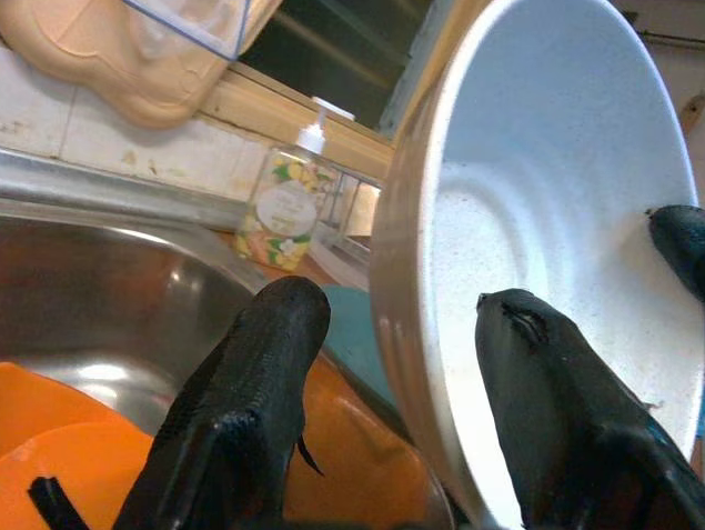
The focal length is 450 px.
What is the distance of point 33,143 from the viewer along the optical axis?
394 millimetres

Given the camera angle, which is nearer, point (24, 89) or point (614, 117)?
point (614, 117)

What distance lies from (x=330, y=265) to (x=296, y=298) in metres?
0.44

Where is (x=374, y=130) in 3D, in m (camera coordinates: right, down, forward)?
(0.039, -0.235, 0.785)

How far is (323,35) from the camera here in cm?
64.4

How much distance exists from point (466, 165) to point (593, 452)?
0.427 feet

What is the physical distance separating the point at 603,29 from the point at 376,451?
0.27 metres

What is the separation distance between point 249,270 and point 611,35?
1.161 ft

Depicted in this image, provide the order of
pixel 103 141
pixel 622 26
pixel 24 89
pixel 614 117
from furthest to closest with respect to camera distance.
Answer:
pixel 103 141
pixel 24 89
pixel 614 117
pixel 622 26

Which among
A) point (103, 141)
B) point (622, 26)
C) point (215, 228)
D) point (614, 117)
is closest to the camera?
point (622, 26)

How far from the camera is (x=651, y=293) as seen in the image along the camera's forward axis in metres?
0.19

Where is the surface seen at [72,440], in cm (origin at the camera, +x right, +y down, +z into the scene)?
(-19.0, 11.9, 30.2)

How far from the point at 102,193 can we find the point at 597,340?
1.374ft

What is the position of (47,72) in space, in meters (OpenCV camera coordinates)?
(-0.255, -0.161, 0.372)

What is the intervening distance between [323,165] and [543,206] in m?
0.32

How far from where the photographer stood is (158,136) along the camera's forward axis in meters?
0.47

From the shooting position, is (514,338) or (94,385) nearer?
(514,338)

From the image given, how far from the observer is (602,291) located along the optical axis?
194 mm

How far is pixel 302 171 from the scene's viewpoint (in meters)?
0.46

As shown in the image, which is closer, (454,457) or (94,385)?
(454,457)

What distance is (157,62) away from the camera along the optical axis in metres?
0.41

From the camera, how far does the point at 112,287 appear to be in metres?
0.39

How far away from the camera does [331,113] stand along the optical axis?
1.521 ft
